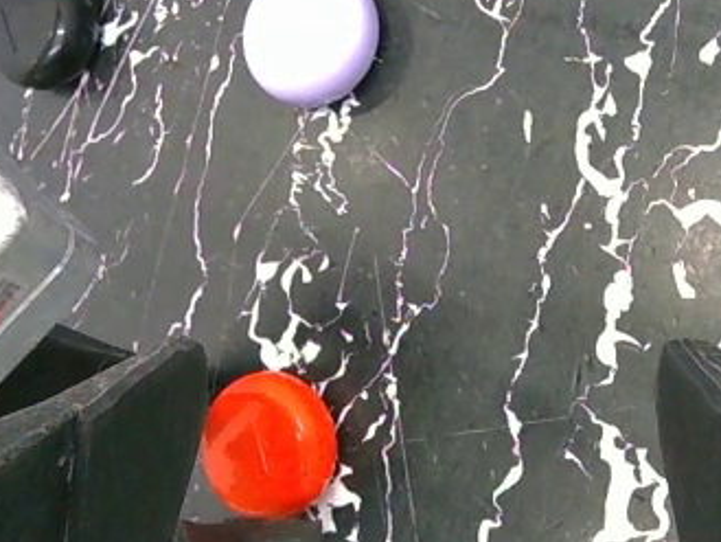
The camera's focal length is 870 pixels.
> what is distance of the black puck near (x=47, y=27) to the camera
13.8 inches
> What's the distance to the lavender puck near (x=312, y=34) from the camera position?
11.4 inches
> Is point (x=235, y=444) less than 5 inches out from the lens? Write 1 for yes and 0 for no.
0
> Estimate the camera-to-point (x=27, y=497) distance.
3.6 inches
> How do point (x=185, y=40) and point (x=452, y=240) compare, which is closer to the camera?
Point (x=452, y=240)
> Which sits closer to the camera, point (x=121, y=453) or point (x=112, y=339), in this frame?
Point (x=121, y=453)
